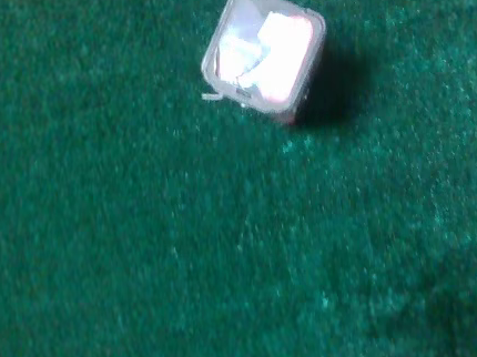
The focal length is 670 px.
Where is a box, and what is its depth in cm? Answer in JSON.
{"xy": [261, 58], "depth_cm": 27.9}
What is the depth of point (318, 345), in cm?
36.2
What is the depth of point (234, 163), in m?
0.361
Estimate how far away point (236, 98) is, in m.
0.281
